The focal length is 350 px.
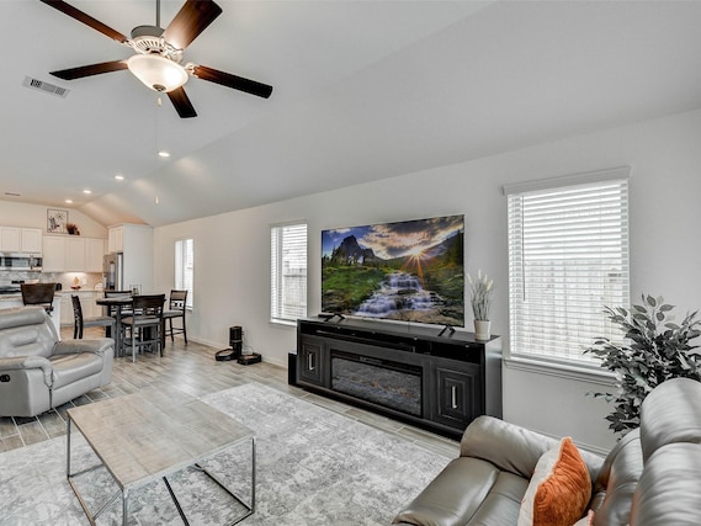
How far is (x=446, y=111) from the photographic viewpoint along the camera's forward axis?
2.98 metres

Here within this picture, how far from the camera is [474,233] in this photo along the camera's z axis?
11.3ft

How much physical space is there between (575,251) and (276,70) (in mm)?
2849

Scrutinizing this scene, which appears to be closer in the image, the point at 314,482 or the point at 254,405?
the point at 314,482

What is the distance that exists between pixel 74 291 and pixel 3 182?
3300mm

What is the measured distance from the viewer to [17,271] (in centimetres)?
805

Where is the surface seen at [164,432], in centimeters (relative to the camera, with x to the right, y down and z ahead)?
(-112, 102, 209)

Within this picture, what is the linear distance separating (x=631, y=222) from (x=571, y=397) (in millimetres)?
1452

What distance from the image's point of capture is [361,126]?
3411mm

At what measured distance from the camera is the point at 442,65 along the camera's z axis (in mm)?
2570

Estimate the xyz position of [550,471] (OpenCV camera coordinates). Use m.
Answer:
(0.69, 0.72, 1.25)

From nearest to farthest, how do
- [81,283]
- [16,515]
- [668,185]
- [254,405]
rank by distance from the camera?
[16,515] → [668,185] → [254,405] → [81,283]

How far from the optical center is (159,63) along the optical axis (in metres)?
1.94

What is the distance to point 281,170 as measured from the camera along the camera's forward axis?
4.58 meters

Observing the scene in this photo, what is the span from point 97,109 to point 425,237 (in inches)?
143

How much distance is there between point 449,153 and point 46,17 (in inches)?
127

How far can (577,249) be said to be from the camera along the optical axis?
9.72 ft

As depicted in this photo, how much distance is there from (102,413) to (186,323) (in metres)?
5.36

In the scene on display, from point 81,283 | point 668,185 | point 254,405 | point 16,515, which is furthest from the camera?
point 81,283

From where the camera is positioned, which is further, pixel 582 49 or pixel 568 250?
pixel 568 250

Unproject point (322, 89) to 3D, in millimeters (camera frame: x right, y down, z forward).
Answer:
(-251, -1523, 3097)

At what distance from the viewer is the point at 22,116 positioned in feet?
12.2

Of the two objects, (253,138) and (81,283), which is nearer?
(253,138)
